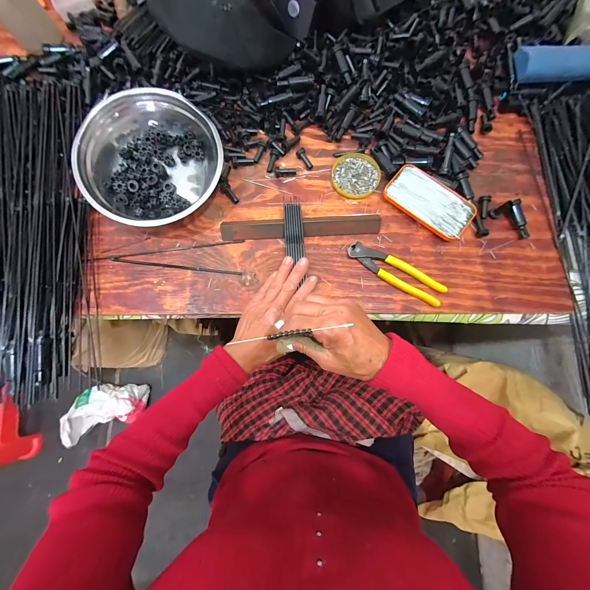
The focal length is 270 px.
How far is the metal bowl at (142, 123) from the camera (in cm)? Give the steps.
Opposite edges: (71, 157), (223, 157)
True span across the line of sight: about 25.0 cm
Span in the image = 223 - 71 = 152 px
Distance from the camera = focal length * true span / span in the image = 270 * 25.0 / 152 = 44.4 cm
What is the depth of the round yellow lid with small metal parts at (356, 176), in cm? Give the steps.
Opposite edges: (331, 176), (381, 176)
True span across the line of sight: about 8.9 cm
Span in the image = 381 - 331 = 50 px
Distance from the camera = focal length * true span / span in the image = 270 * 8.9 / 50 = 48.1 cm
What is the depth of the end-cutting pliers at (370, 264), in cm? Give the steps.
Opposite edges: (346, 251), (439, 300)
True span across the line of sight: about 17.1 cm
Span in the image = sqrt((439 - 346)^2 + (300 - 251)^2) = 105 px
Distance from the camera = focal length * true span / span in the image = 270 * 17.1 / 105 = 44.0 cm
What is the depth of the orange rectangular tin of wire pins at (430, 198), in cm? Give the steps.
Opposite edges: (393, 177), (466, 227)
True span across the line of sight: about 15.1 cm
Span in the image = sqrt((466 - 393)^2 + (227 - 177)^2) = 88 px
Distance from the camera = focal length * true span / span in the image = 270 * 15.1 / 88 = 46.3 cm
